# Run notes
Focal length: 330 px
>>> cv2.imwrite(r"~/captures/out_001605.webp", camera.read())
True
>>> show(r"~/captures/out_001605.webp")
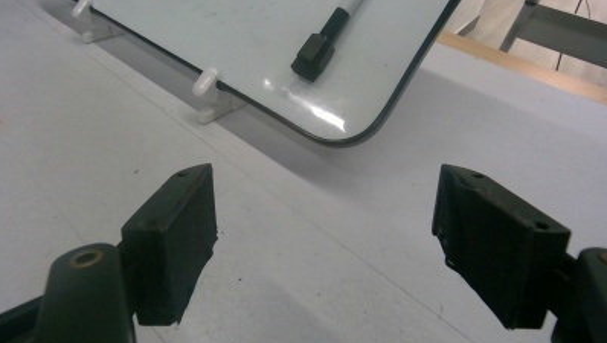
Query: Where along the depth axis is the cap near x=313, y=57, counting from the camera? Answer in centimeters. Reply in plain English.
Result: 19.2 cm from the camera.
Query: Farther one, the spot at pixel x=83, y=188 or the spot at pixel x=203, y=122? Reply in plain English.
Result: The farther one is the spot at pixel x=203, y=122.
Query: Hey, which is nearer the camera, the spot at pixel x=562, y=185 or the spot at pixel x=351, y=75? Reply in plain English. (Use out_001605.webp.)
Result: That's the spot at pixel x=351, y=75.
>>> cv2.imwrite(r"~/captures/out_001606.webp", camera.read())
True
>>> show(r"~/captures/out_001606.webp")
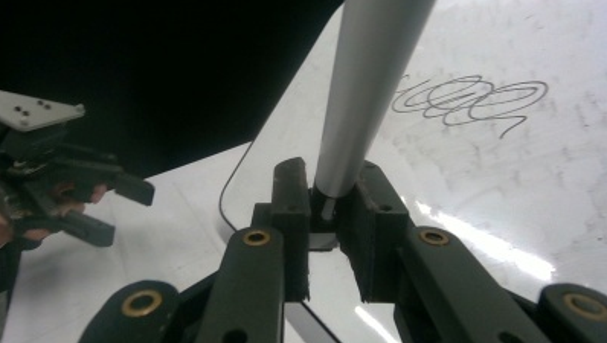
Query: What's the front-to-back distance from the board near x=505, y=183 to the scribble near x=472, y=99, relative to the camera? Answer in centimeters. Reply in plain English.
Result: Roughly 3.6 cm farther from the camera.
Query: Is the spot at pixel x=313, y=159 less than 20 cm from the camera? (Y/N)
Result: N
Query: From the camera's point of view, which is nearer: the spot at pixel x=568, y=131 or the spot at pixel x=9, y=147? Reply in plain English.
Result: The spot at pixel x=568, y=131 is closer.
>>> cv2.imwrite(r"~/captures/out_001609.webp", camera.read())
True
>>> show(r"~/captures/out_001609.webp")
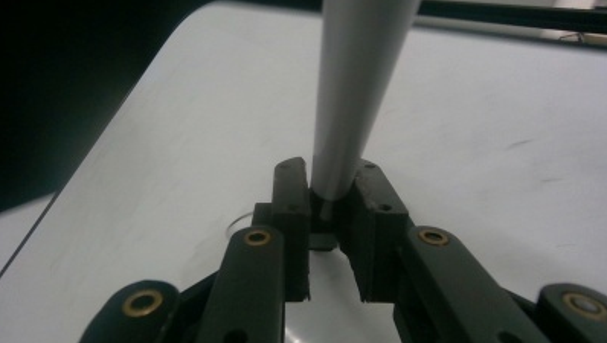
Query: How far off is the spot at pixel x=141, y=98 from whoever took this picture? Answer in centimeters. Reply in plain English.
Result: It's about 20.8 cm away.
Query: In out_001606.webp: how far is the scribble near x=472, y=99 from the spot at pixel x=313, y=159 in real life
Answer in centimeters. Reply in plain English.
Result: Somewhere around 13.8 cm.
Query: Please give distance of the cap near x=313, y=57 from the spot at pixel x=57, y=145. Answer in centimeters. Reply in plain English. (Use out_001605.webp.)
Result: Somewhere around 17.7 cm.
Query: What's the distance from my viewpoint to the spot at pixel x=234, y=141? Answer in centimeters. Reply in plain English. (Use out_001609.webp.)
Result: 15.7 cm, roughly.
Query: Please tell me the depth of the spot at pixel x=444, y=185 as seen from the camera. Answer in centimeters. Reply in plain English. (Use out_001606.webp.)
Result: 21.6 cm, roughly.
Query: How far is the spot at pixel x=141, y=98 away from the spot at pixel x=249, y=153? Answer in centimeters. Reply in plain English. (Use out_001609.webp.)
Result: My estimate is 10.6 cm.
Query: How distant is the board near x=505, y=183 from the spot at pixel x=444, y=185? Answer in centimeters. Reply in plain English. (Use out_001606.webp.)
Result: About 3.4 cm.
